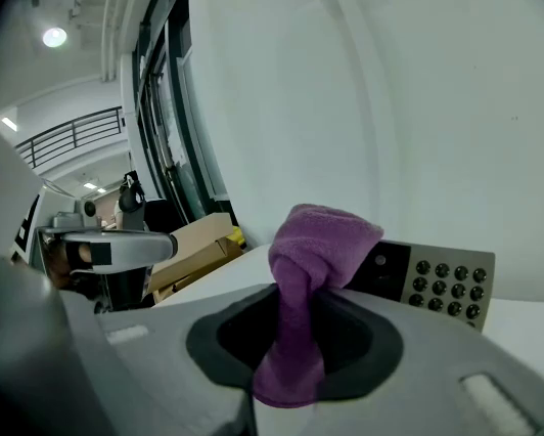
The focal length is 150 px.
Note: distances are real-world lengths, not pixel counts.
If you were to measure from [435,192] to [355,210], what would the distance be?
0.115 meters

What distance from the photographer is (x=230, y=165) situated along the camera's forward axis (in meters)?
0.351

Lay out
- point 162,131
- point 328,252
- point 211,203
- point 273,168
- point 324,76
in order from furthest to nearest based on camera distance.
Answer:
point 162,131 → point 211,203 → point 273,168 → point 324,76 → point 328,252

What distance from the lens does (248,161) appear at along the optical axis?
12.53 inches

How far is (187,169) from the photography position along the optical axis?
1.415m

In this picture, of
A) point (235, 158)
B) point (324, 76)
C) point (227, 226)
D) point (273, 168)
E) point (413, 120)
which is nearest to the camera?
point (413, 120)

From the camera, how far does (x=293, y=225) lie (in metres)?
0.106

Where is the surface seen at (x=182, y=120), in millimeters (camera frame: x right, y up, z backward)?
(-747, 773, -1056)

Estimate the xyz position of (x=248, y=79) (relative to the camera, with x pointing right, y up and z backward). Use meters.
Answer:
(-0.053, 0.266, -0.238)

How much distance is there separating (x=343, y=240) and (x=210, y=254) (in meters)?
0.326

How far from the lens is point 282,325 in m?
0.094

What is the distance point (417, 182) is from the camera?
14.0cm

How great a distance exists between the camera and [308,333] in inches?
3.56

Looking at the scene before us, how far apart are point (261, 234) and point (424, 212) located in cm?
33.6

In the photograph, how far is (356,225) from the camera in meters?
0.092

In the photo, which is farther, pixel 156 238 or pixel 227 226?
pixel 227 226

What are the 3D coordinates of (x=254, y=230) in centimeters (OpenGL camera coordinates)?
(-4.6, -3.3, -39.9)

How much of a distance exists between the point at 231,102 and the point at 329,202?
286 mm

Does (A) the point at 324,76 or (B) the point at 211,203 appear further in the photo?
(B) the point at 211,203

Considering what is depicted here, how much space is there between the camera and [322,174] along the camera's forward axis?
9.09 inches

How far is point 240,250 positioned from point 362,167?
334 mm

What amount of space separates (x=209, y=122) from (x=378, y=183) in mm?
388
